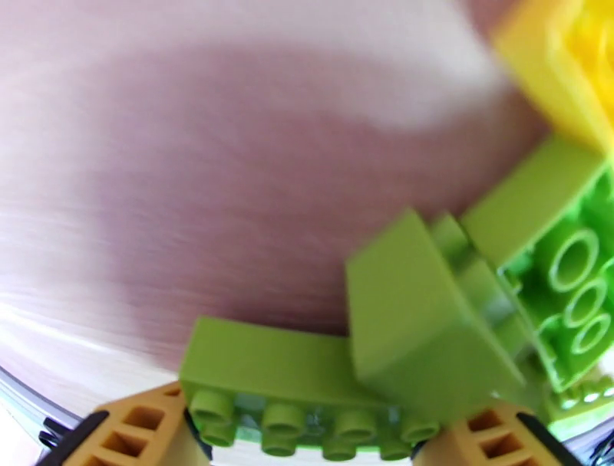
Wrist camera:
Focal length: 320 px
Relative to the camera, the long lime green brick at 284,375 sits at a depth of 2.5 in.
From the look of it, the surface at 85,382 is 4.5 in from the camera.
The segment joining the long lime green brick at 284,375 and the surface at 54,140 has a length of 3.3 in.
The camera sees the surface at 54,140 at a depth of 2.4 in.
Between the surface at 48,293 and the surface at 399,431, the one that lies farther from the camera is the surface at 48,293.
